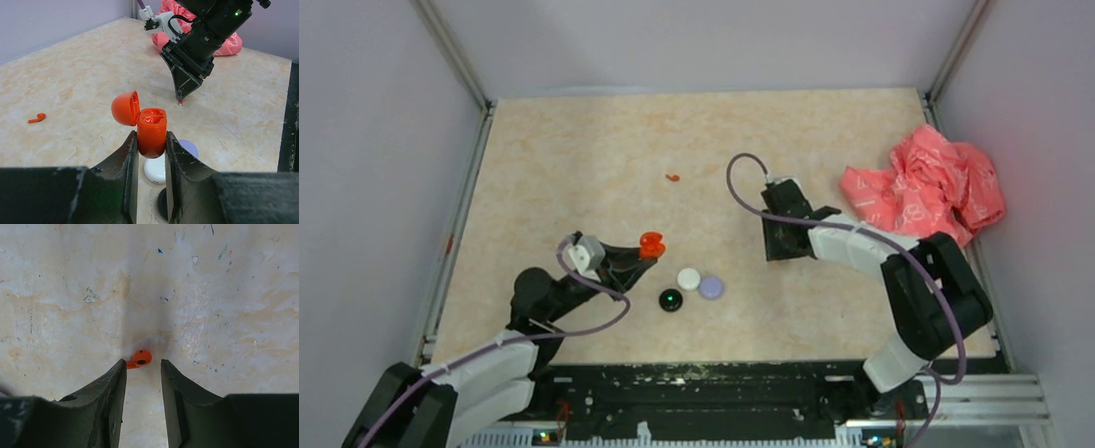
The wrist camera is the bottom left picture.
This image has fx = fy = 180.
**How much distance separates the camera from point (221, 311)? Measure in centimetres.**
14.3

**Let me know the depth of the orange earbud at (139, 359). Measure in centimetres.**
14.9

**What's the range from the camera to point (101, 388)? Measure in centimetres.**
8.7

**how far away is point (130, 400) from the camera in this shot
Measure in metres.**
0.175

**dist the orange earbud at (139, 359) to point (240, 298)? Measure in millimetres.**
92

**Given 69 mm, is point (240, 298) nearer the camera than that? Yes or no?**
no

